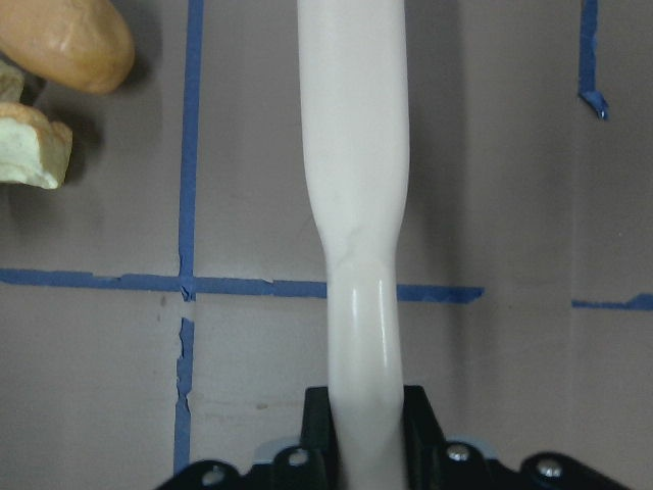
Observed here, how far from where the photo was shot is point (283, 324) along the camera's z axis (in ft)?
0.973

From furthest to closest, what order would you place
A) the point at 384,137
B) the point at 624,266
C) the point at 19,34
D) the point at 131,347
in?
the point at 131,347 → the point at 624,266 → the point at 19,34 → the point at 384,137

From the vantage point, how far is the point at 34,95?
309 mm

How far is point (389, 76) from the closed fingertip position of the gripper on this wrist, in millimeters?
118

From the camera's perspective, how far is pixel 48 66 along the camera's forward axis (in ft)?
0.837

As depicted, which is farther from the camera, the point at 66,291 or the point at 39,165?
the point at 66,291

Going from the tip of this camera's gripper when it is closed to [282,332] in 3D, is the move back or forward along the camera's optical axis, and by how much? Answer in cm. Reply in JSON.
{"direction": "forward", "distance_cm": 13.7}

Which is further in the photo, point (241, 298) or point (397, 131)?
point (241, 298)

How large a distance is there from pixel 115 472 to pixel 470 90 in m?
0.328

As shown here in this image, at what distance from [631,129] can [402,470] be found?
250mm

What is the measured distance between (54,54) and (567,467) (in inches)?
11.37

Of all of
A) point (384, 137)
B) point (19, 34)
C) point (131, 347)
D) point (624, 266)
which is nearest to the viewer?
point (384, 137)

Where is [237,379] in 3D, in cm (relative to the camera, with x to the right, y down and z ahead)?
(-5.7, 8.4, 29.8)

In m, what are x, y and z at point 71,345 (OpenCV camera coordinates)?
(-0.166, 0.065, 0.307)

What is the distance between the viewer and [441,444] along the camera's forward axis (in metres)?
0.119

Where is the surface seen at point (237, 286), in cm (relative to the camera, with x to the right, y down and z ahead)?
(-5.8, 2.6, 29.9)

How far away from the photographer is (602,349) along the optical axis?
0.282m

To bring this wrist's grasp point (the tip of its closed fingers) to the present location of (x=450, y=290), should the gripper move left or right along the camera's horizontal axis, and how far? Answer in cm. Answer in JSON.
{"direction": "right", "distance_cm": 6.2}

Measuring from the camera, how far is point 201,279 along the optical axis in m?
0.301

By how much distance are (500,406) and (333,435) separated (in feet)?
0.612

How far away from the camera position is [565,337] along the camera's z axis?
0.930 feet

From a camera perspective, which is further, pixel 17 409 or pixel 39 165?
pixel 17 409

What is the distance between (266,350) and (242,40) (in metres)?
0.197

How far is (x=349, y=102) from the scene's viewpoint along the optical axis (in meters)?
0.167

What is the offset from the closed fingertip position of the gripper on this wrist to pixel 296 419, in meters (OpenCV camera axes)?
(-0.032, 0.050, 0.135)

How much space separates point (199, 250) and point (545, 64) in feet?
0.791

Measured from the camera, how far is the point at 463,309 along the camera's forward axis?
0.946 feet
